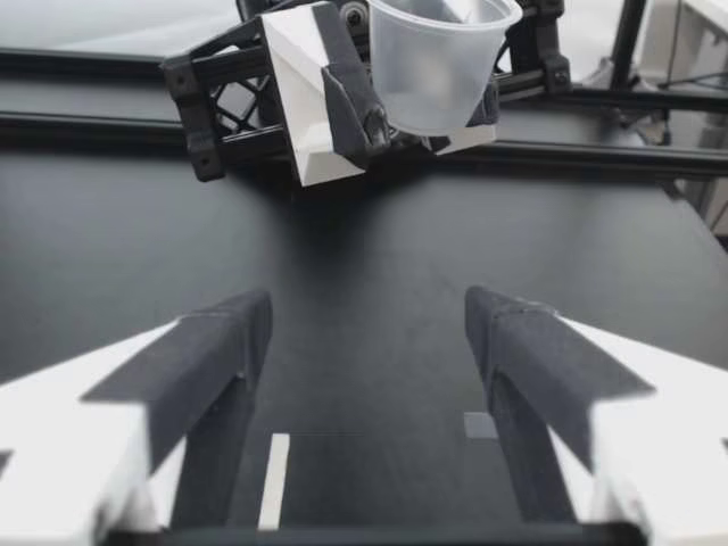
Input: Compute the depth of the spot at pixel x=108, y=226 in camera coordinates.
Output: 0.518 m
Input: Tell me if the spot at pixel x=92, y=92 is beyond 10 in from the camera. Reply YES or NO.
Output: YES
